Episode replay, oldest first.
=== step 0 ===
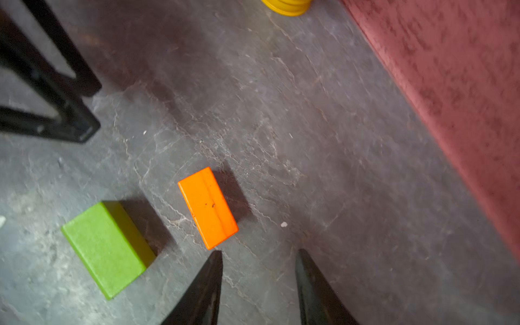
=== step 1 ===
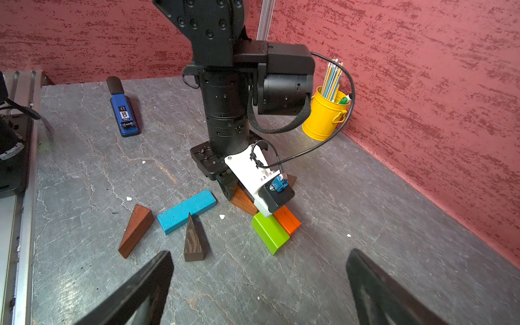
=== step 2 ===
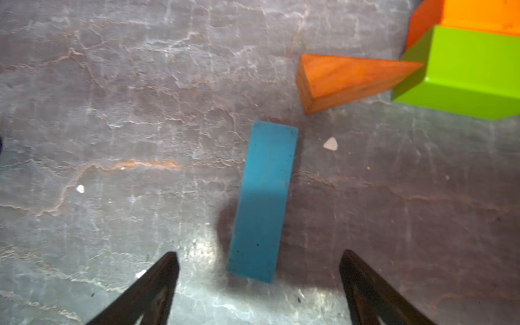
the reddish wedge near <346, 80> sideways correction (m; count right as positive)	0.05
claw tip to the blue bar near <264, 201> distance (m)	0.03
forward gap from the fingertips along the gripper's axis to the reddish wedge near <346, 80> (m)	0.04
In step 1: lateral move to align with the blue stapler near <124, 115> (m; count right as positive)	-0.29
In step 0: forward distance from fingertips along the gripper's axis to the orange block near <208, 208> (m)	0.06
